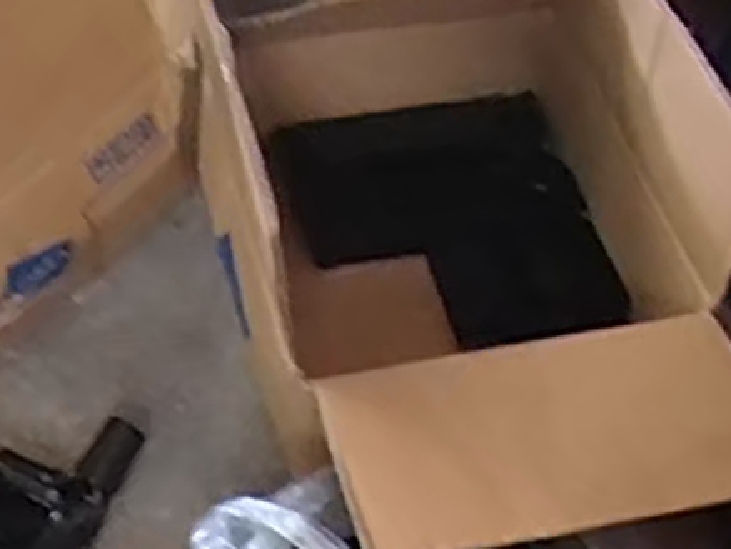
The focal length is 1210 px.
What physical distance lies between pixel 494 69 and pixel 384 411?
407 millimetres

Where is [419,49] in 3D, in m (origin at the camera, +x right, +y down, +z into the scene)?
(0.044, -0.184, 0.989)

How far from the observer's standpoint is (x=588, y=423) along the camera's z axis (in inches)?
27.60

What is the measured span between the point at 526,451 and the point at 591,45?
34.1 cm

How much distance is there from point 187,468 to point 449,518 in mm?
250

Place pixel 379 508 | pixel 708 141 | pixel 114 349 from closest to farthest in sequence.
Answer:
1. pixel 379 508
2. pixel 708 141
3. pixel 114 349

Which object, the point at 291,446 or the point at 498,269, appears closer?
the point at 291,446

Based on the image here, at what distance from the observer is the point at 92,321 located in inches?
36.61

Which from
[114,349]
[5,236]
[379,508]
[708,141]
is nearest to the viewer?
[379,508]

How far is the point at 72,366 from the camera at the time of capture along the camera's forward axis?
89.3 centimetres

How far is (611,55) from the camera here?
0.86 metres

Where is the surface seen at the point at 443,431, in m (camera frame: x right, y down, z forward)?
(0.044, 0.090, 0.687)

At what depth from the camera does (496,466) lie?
2.224ft

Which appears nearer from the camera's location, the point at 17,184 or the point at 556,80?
the point at 17,184

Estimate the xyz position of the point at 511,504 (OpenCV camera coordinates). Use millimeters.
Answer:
(81, 128, 667)

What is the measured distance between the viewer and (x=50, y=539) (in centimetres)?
77.7

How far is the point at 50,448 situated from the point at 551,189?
1.412ft

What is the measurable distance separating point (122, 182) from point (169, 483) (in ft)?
0.76

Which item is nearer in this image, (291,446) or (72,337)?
(291,446)

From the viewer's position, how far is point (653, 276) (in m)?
0.89

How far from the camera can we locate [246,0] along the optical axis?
4.026ft

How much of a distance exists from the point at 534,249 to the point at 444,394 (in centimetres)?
29.2

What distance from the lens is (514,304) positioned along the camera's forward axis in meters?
0.98
